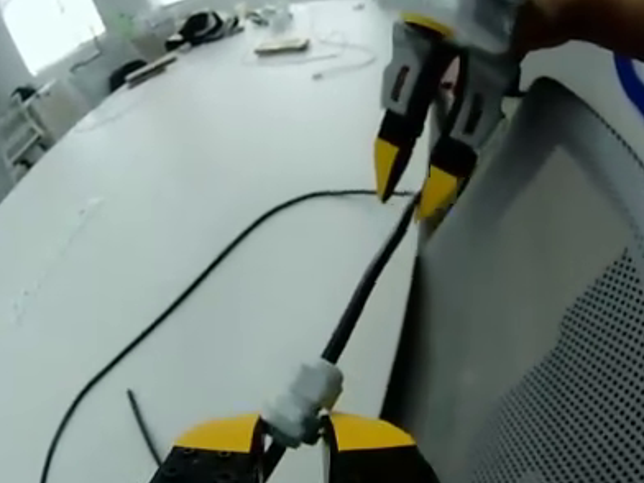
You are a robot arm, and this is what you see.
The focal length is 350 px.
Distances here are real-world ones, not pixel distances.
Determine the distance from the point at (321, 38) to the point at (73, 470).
47.2 in
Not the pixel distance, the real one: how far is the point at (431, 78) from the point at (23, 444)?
23.1 in
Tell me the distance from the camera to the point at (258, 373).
12.3 in
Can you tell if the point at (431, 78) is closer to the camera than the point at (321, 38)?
yes
